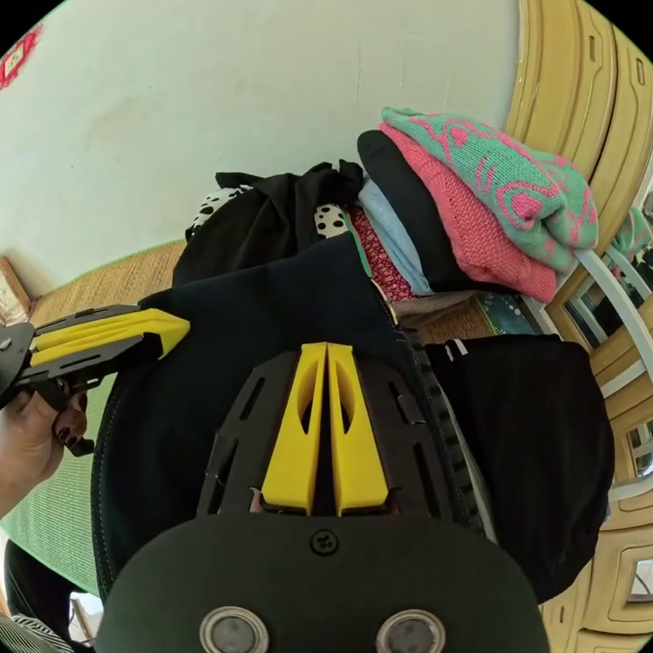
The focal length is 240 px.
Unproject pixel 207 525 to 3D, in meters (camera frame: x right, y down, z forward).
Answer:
(-0.028, 0.045, 0.040)

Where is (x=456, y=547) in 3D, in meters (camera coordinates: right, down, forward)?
(0.030, 0.049, 0.036)

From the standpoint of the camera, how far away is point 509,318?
0.351 metres

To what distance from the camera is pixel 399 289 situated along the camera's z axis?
12.65 inches

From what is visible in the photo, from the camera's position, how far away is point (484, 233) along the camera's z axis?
215mm

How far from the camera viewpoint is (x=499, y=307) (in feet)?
1.192

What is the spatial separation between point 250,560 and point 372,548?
0.026 m

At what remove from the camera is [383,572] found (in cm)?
3.3

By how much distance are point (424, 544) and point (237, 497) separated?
0.049 m

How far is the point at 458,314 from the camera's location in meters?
0.356

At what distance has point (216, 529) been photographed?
0.040m

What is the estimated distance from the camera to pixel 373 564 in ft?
0.114

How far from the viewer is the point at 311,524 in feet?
0.141

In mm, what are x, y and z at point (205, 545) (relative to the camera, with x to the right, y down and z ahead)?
(-27, 47, 36)
